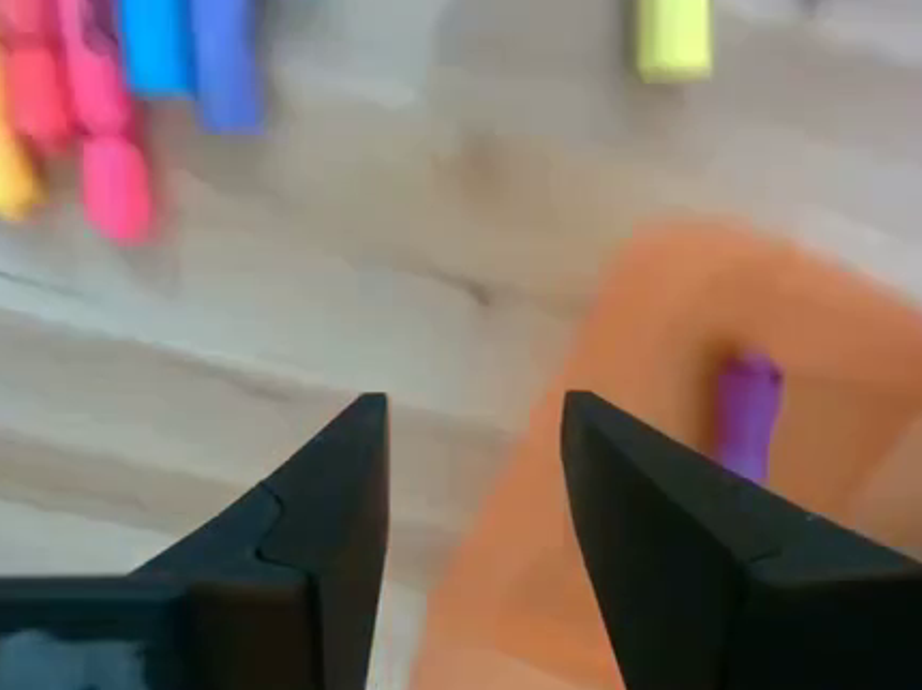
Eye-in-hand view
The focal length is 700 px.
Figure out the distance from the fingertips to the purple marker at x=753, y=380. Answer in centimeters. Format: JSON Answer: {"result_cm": 13.6}
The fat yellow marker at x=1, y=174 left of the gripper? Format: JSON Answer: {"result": true}
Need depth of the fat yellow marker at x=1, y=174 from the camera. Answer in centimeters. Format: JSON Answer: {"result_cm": 19.4}
